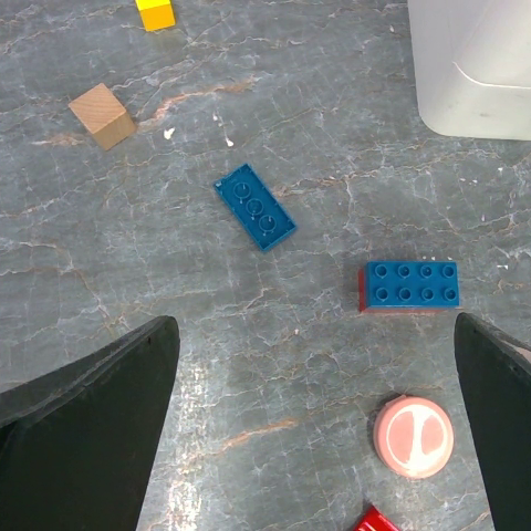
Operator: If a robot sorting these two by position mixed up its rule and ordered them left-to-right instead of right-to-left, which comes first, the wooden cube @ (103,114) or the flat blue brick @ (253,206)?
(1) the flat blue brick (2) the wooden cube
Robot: 2
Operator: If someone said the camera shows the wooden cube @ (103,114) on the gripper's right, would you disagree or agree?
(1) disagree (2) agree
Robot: 1
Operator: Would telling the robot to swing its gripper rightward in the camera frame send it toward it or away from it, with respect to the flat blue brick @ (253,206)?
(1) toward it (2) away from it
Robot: 2
